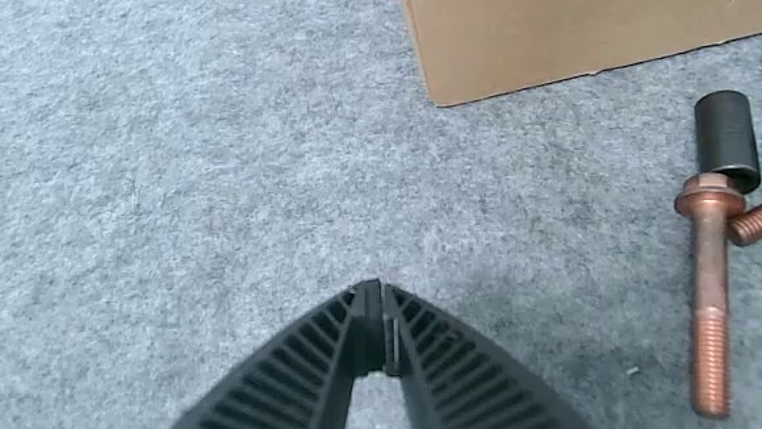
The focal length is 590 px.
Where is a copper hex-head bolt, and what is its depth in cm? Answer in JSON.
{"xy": [707, 199], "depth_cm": 18.8}
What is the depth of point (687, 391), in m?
0.170
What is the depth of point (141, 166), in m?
0.253
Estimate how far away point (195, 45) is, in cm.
29.3
